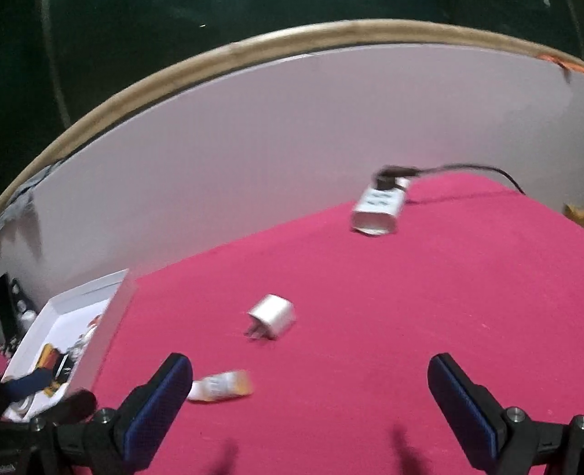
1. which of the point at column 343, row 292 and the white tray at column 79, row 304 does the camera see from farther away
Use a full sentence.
Of the point at column 343, row 292 and the white tray at column 79, row 304, the one with the larger depth is the white tray at column 79, row 304.
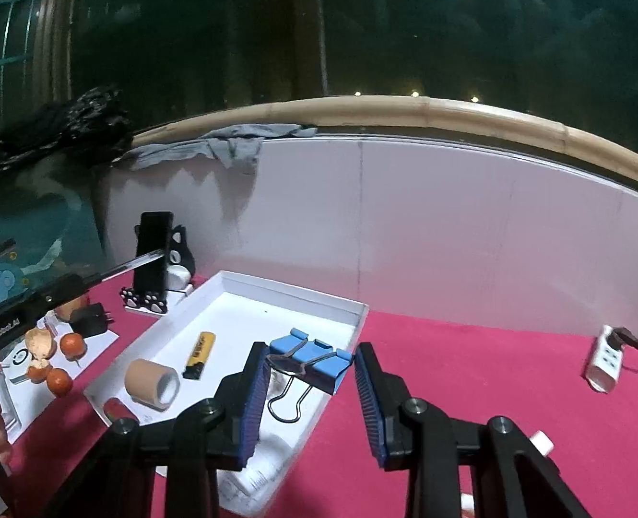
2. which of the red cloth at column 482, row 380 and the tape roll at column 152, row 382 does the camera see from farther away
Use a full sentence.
Of the red cloth at column 482, row 380 and the tape roll at column 152, row 382, the one with the larger depth is the red cloth.
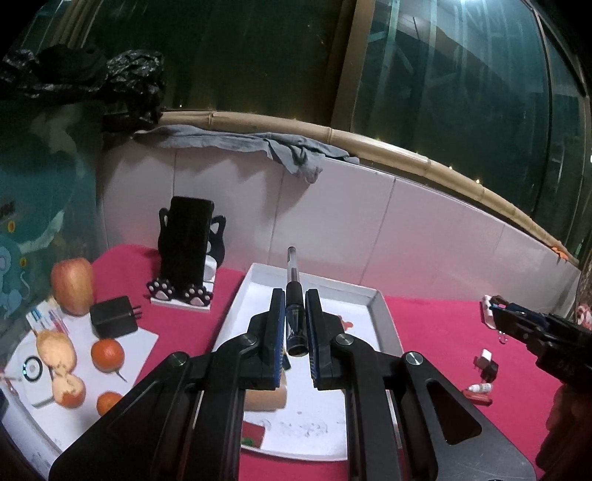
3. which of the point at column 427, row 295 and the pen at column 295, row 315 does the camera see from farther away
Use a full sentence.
Of the point at column 427, row 295 and the pen at column 295, row 315, the one with the larger depth is the point at column 427, row 295.
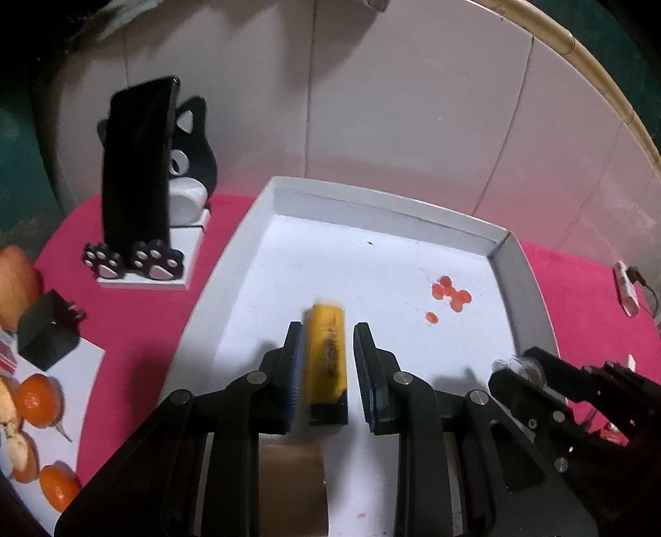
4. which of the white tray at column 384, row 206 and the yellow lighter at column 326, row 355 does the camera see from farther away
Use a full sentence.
Of the white tray at column 384, row 206 and the yellow lighter at column 326, row 355, the one with the larger depth is the white tray.
